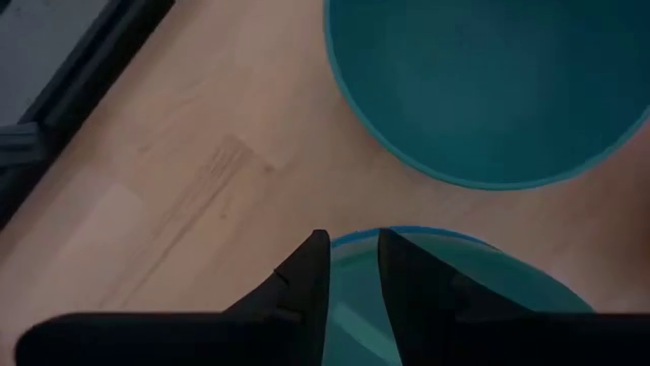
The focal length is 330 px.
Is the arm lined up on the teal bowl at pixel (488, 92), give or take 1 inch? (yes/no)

no

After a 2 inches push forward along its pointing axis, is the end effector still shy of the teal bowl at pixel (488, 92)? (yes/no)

yes

